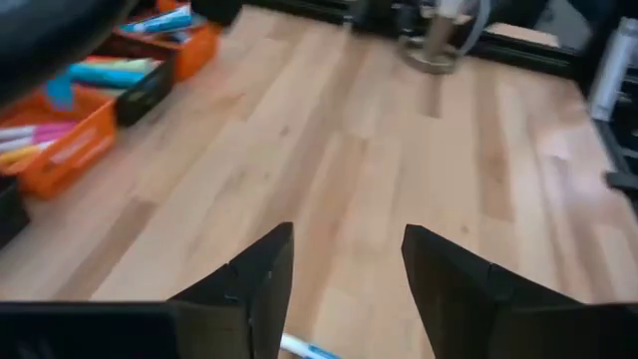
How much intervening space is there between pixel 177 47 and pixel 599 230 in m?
0.535

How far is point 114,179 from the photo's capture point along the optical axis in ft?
1.080

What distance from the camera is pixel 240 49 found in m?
0.520

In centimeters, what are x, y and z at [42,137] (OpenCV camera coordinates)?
(-29.5, -4.8, 33.8)

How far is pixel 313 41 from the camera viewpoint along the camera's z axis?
0.561m

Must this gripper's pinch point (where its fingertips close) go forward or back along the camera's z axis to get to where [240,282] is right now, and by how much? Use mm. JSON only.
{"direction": "back", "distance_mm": 44}

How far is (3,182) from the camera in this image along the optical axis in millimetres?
255

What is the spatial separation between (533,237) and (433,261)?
319mm

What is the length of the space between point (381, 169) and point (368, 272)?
0.434 ft

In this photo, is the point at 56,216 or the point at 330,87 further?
the point at 330,87

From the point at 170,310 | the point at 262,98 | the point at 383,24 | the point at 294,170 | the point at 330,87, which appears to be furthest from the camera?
the point at 383,24

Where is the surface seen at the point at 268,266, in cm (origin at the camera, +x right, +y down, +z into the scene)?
(-1.2, 1.9, 7.3)

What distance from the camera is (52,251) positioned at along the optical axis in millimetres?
274

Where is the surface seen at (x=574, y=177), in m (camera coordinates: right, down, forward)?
(0.320, -0.007, 0.403)

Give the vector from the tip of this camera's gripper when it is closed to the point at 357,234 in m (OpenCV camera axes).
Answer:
(0.025, 0.032, 0.207)

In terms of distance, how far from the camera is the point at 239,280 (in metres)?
0.066

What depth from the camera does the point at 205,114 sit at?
1.344 feet

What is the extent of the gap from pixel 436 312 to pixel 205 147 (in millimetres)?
340

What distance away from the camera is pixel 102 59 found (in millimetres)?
420

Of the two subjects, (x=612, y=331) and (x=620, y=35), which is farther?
(x=620, y=35)

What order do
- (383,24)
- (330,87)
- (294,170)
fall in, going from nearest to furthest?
(294,170)
(330,87)
(383,24)

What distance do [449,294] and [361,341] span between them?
7.94 inches

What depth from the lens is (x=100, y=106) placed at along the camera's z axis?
0.329 m

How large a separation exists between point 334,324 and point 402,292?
0.067 meters

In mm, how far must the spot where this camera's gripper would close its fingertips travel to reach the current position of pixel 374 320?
185

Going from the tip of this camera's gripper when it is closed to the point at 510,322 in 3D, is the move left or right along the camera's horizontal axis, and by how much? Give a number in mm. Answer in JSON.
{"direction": "right", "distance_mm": 23}

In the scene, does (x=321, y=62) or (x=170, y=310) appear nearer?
(x=170, y=310)
